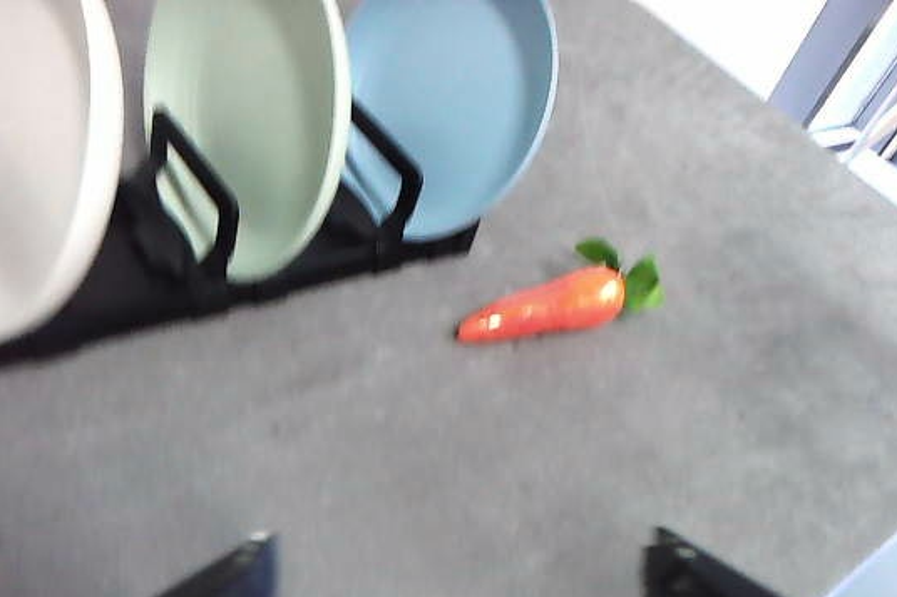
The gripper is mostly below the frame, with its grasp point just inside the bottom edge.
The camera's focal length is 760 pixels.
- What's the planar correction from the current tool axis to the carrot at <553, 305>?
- The alignment correction needed for the carrot at <553, 305> in the tool frame is 0.063 m right and 0.056 m down.
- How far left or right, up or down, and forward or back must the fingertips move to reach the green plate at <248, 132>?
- 0.140 m left, 0.062 m up and 0.416 m forward in the gripper frame.
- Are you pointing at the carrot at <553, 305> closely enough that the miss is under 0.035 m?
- no
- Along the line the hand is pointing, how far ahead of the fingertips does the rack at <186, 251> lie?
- Roughly 0.390 m ahead of the tips.
